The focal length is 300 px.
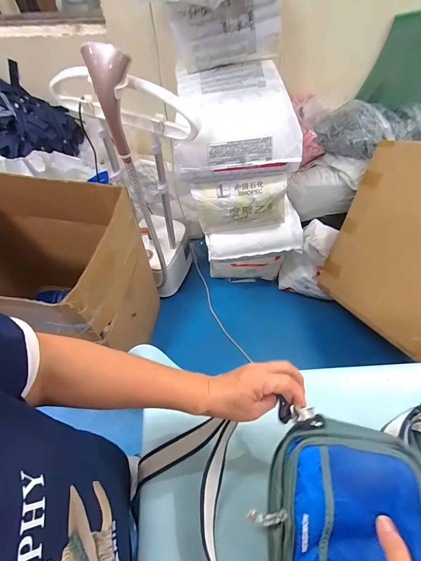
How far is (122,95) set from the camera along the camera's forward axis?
752 mm

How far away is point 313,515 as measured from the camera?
1.108 ft

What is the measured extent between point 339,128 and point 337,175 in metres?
0.17

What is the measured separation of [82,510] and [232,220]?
3.105 feet

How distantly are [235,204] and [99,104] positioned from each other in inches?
19.26

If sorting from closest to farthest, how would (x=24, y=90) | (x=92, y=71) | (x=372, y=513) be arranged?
(x=372, y=513)
(x=92, y=71)
(x=24, y=90)

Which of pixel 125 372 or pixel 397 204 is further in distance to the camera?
pixel 397 204

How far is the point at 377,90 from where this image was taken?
4.115 ft

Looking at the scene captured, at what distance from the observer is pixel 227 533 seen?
410mm

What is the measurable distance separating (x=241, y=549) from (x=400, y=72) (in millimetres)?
1588

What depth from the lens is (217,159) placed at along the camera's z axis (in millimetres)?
915

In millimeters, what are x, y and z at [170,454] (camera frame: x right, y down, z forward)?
(-56, 247, 429)

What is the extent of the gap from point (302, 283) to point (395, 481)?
3.370ft

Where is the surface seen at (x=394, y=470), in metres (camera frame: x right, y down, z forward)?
(0.200, 0.207, 0.329)

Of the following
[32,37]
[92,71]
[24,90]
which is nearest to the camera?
[92,71]

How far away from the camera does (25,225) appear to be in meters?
1.02

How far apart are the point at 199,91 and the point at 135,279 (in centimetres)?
60.6

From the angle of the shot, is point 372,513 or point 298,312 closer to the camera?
point 372,513

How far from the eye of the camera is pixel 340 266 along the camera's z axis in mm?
1210

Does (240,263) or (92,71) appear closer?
(92,71)

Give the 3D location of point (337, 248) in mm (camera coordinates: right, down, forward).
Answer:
(502, -125, 1198)

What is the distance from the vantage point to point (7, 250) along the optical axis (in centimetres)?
108.9

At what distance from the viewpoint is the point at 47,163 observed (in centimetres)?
111.5
